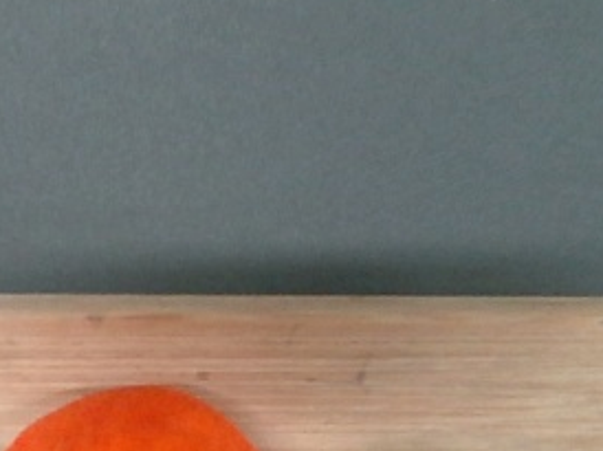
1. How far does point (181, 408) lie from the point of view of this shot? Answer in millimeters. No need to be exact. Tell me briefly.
I'd estimate 178 millimetres.
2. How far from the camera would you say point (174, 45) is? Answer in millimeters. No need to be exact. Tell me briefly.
Around 193 millimetres.
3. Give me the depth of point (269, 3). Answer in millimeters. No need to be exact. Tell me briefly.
I'd say 195 millimetres.
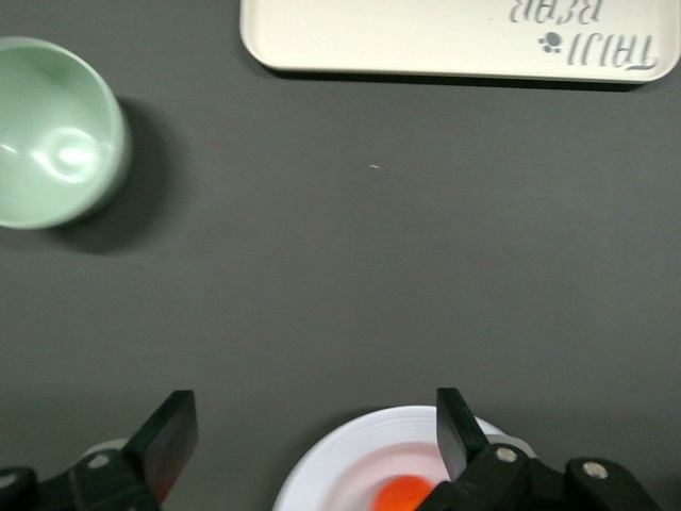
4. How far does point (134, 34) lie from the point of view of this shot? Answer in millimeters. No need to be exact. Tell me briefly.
I'd estimate 354 millimetres.
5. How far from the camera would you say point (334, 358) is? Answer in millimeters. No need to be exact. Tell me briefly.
Around 348 millimetres.
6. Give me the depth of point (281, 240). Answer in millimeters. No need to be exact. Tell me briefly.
I'd say 351 millimetres.
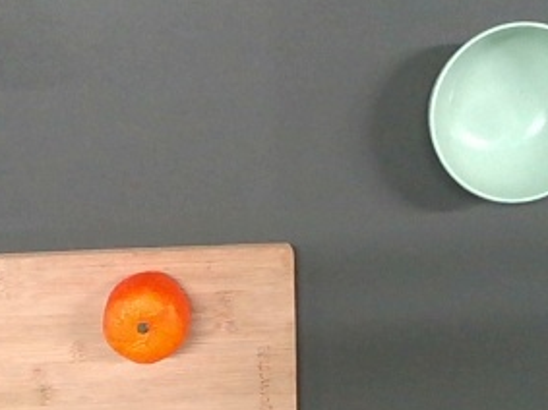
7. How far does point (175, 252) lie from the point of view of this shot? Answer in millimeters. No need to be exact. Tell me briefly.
I'd estimate 610 millimetres.
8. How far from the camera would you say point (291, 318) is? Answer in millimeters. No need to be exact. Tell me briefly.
Around 627 millimetres.
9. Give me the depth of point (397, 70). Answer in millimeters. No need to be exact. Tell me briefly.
I'd say 613 millimetres.
